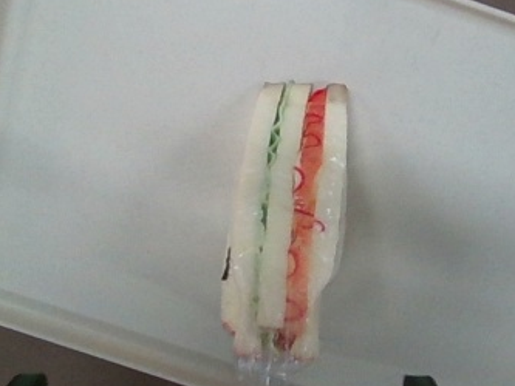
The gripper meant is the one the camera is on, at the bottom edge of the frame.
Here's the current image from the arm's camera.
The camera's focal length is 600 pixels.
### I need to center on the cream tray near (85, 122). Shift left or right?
left

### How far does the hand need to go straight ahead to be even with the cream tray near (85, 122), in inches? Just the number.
7.6

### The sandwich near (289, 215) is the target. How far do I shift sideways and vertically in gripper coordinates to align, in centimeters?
right 2.0; up 2.2

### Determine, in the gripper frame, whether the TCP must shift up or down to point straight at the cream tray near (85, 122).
up

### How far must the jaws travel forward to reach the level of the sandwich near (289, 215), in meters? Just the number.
0.121

